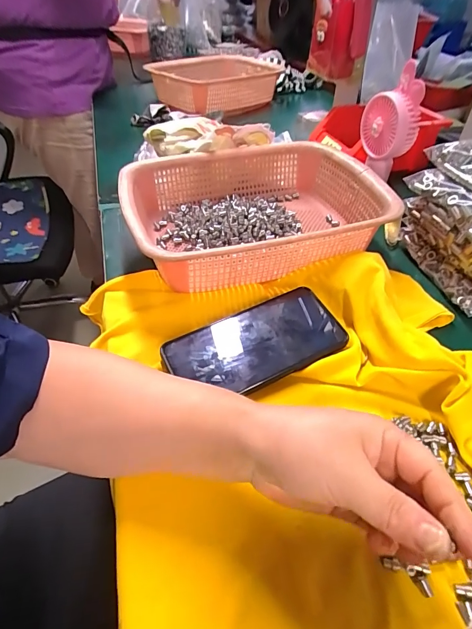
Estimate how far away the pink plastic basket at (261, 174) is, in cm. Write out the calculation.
Edge pixels: (130, 231), (399, 197)
Physical size ≈ 32.6 cm
Size in the image = sqrt((399 - 130)^2 + (231 - 197)^2) = 271 px
Focal length ≈ 360 px
Depth = focal length * physical size / size in the image = 360 * 32.6 / 271 = 43.3 cm
